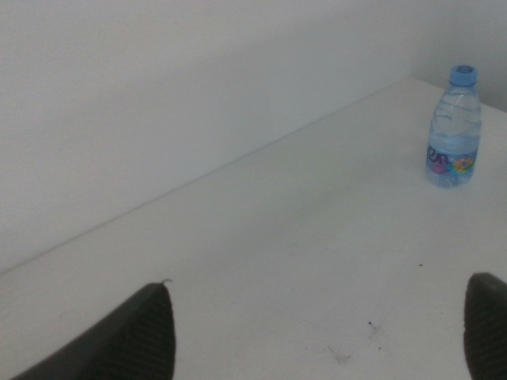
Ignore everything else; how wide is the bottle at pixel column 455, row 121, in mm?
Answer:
Looks like 59 mm.
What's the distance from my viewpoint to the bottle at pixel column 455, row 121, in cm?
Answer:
58.4 cm from the camera.
